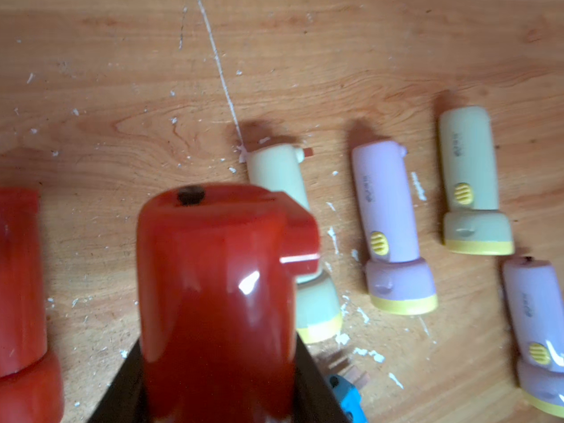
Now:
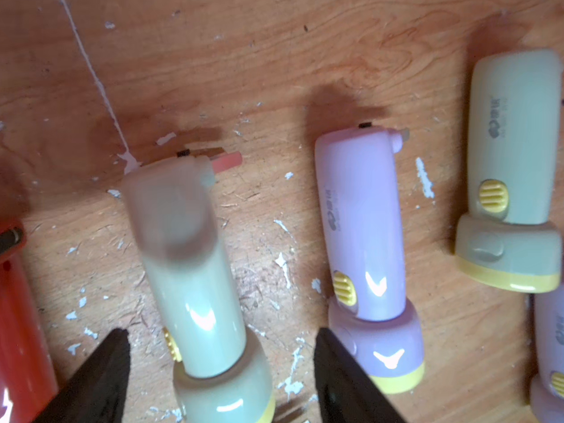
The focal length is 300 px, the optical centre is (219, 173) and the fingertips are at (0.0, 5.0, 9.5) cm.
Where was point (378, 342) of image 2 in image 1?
[405, 275]
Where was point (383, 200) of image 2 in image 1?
[400, 183]
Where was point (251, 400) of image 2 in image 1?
[327, 304]
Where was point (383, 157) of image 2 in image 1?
[397, 158]
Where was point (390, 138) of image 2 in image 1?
[399, 147]
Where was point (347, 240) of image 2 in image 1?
[380, 208]
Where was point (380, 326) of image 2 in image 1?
[405, 264]
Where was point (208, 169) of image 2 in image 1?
[301, 151]
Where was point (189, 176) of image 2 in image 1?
[292, 152]
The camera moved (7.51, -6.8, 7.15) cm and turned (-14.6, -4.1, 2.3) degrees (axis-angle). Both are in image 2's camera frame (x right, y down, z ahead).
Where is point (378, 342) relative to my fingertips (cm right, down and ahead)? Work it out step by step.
Same point in image 1: (405, 275)
Lens distortion: small
With the camera's turn undone = (405, 275) rotated by (14.6, 4.1, -2.3) degrees = (428, 190)
Parallax in y = 190 - 342 = -152 px
Pixels from centre = 190 - 173 = 17 px
Depth = (focal length * move down - pixels from centre * move ahead) / parallax = (300 * (-6.8) - 17 * 7.15) / (-152) = (-2040 - 121.55) / (-152) = -2161.55 / (-152) = 14.2 cm
Right of the camera: about 7.6 cm
Down from the camera: about 7.5 cm
Offset = (right, down, depth) - fingertips = (7.6, 7.5, 14.2) - (0.0, 5.0, 9.5) = (7.6, 2.5, 4.7) cm
Would the fingertips close on that exact spot? no
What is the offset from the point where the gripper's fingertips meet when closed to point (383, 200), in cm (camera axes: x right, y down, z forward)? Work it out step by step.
Same point in image 1: (400, 183)
Lens distortion: small
With the camera's turn undone = (400, 183) rotated by (14.6, 4.1, -2.3) degrees = (435, 96)
Parallax in y = 96 - 200 = -104 px
Pixels from centre = 96 - 173 = -77 px
Depth = (focal length * move down - pixels from centre * move ahead) / parallax = (300 * (-6.8) - (-77) * 7.15) / (-104) = (-2040 - (-550.55)) / (-104) = -1489.45 / (-104) = 14.3 cm
Right of the camera = (x - centre x) * depth / focal length = (383 - 219) * 14.3 / 300 = 7.8 cm
Down from the camera = (y - centre y) * depth / focal length = (200 - 173) * 14.3 / 300 = 1.3 cm
Offset = (right, down, depth) - fingertips = (7.8, 1.3, 14.3) - (0.0, 5.0, 9.5) = (7.8, -3.7, 4.8) cm
Would the fingertips close on that exact spot? no
